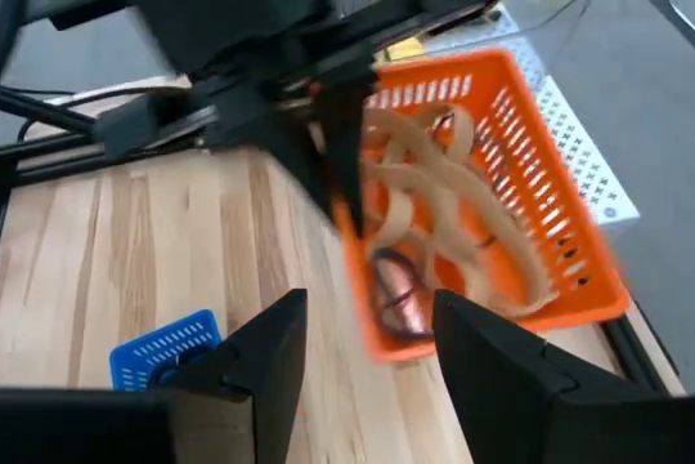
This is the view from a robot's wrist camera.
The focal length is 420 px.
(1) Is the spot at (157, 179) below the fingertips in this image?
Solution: no
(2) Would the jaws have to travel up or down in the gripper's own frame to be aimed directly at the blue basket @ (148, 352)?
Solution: down
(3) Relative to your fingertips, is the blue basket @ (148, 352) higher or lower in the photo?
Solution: lower
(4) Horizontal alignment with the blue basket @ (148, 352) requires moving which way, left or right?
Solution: left
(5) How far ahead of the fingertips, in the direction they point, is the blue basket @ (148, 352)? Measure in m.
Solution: 0.277
